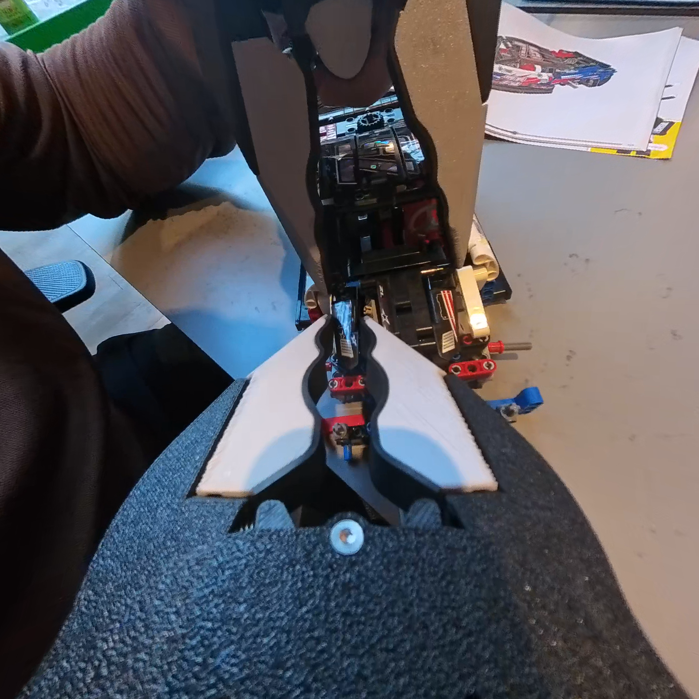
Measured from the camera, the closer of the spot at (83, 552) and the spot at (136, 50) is the spot at (83, 552).
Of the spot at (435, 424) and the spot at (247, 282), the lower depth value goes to the spot at (435, 424).
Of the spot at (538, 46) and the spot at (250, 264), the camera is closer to the spot at (250, 264).
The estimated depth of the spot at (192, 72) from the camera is 207 mm.
